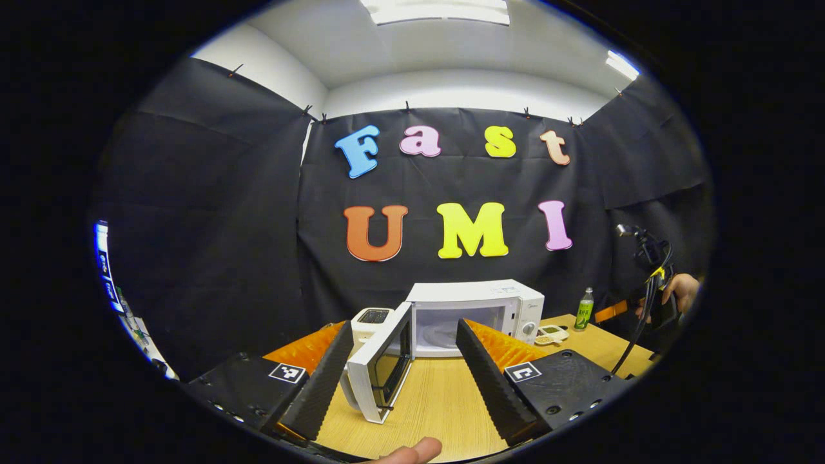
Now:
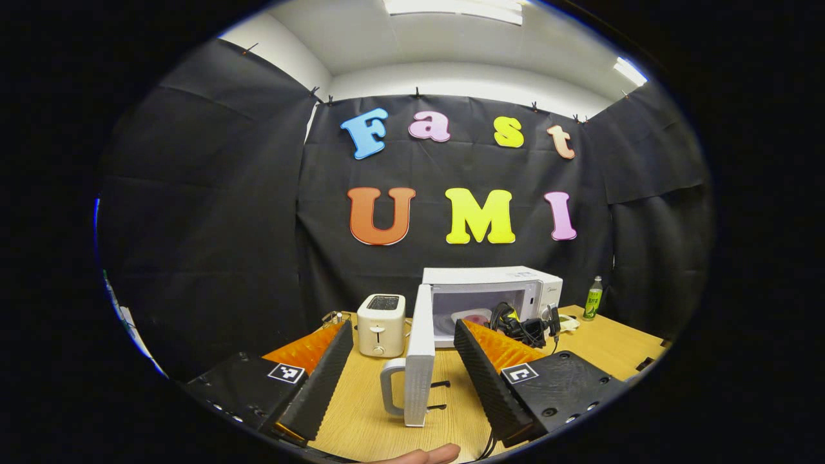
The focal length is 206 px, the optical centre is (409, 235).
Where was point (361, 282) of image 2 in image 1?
[358, 296]
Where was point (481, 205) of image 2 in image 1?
[472, 219]
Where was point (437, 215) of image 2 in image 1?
[430, 231]
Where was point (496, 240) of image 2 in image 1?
[488, 253]
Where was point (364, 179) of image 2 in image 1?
[359, 198]
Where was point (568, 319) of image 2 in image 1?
[557, 330]
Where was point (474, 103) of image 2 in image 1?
[465, 114]
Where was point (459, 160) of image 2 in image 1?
[451, 174]
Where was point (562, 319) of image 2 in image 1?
[550, 331]
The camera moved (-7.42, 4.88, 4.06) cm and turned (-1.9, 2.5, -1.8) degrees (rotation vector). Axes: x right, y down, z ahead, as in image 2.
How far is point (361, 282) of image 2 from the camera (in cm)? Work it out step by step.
Same point in image 1: (358, 296)
Lens distortion: too large to triangulate
Estimated depth ≈ 87.6 cm
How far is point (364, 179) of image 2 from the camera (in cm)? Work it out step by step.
Same point in image 1: (359, 198)
Lens distortion: too large to triangulate
Estimated depth ≈ 93.3 cm
